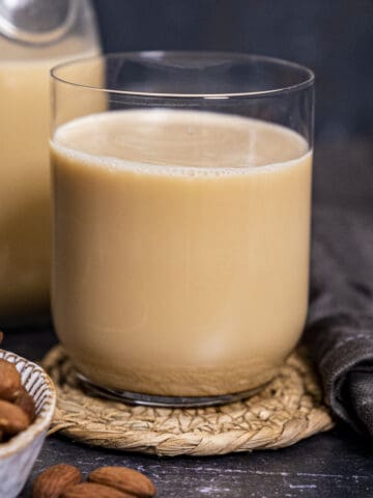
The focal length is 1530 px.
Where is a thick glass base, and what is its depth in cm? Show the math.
Pixel: (164, 398)
Endpoints: (85, 388), (259, 390)
Apparent span = sqrt((259 - 85)^2 + (390 - 388)^2) = 174 px
True span: about 5.4 cm
Depth = focal length * true span / apparent span = 1530 * 5.4 / 174 = 47.5 cm
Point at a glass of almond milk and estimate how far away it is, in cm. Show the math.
Pixel: (181, 220)
Endpoints: (175, 404), (188, 52)
Apparent span = sqrt((188 - 175)^2 + (404 - 52)^2) = 352 px
True span: about 10.6 cm
Depth = focal length * true span / apparent span = 1530 * 10.6 / 352 = 46.1 cm
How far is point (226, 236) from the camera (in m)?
0.452
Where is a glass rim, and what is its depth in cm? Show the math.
Pixel: (191, 95)
Endpoints: (50, 71), (313, 77)
Apparent span = sqrt((313 - 50)^2 + (77 - 71)^2) = 263 px
True span: about 8.1 cm
Depth = focal length * true span / apparent span = 1530 * 8.1 / 263 = 47.1 cm
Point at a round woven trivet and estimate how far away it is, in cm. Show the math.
Pixel: (198, 424)
Endpoints: (55, 416), (328, 416)
Apparent span = 328 - 55 = 273 px
True span: about 8.3 cm
Depth = focal length * true span / apparent span = 1530 * 8.3 / 273 = 46.5 cm
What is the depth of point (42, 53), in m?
0.520
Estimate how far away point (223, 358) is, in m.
0.464
